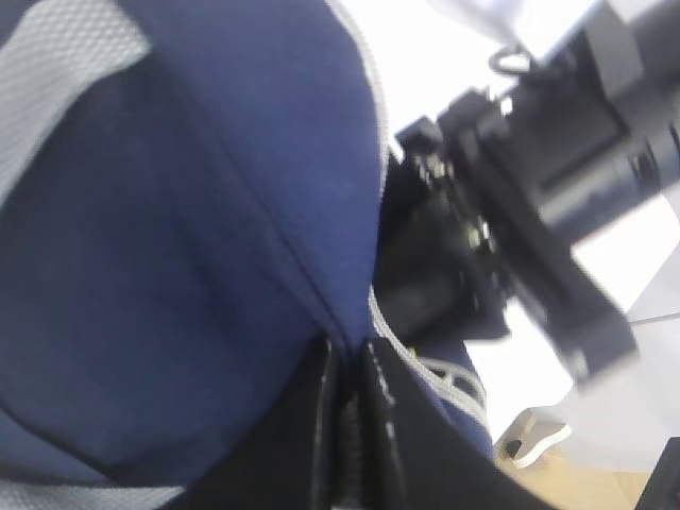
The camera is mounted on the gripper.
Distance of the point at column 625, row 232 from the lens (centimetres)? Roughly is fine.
around 64cm
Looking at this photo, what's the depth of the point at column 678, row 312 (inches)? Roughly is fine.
around 39in
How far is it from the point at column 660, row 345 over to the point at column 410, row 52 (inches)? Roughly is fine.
around 34in
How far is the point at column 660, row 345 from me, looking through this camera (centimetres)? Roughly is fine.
around 105cm
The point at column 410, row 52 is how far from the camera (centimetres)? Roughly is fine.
around 52cm
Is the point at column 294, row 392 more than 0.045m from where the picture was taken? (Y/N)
Y
